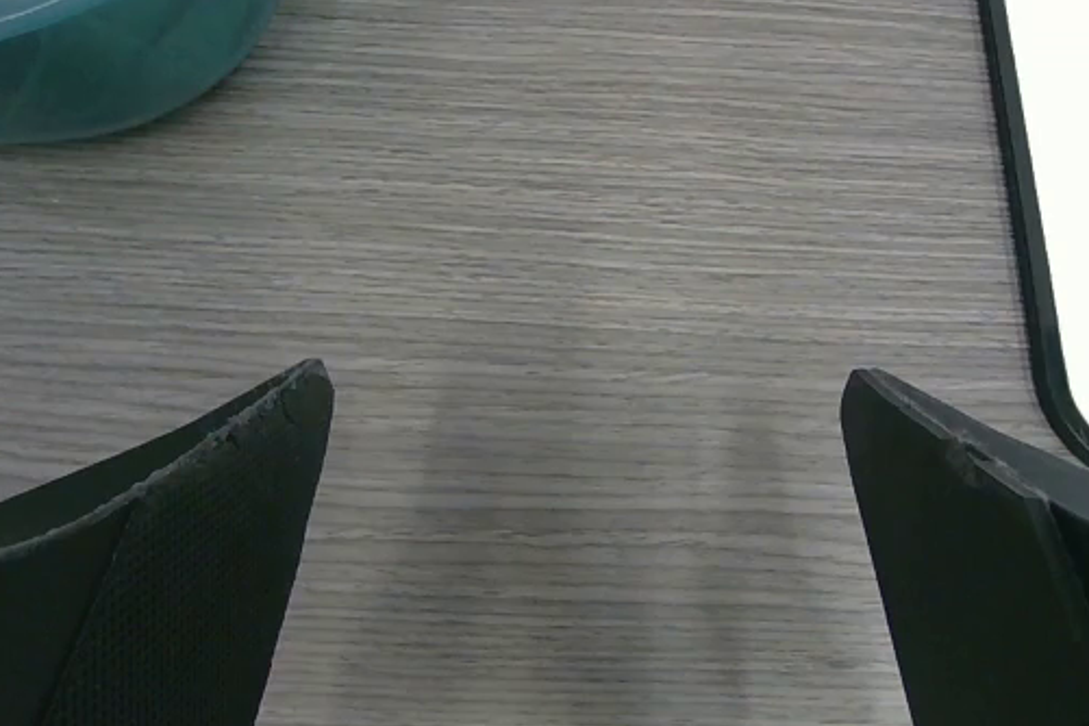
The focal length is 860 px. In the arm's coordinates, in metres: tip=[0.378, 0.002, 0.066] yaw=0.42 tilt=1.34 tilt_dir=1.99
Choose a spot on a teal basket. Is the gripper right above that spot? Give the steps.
Teal basket: pixel (81, 48)
Where the gripper would land: (596, 460)
Error right in the picture ≈ -0.111 m
Error up in the picture ≈ 0.075 m
Picture right, in the arm's axes = (cos(yaw), sin(yaw)) = (cos(0.42), sin(0.42)) = (0.913, 0.408)
Picture up, in the arm's axes = (-sin(yaw), cos(yaw)) = (-0.408, 0.913)
Move = error right × picture right + error up × picture up = -0.111 × (0.913, 0.408) + 0.075 × (-0.408, 0.913) = (-0.132, 0.023) m
Target = tip + move = (0.378, 0.002) + (-0.132, 0.023) = (0.246, 0.025) m
Distance to move = √((-0.132)² + 0.023²) = 0.134 m
Lined up (within 0.02 m)? 0.134 ≥ 0.02, so no
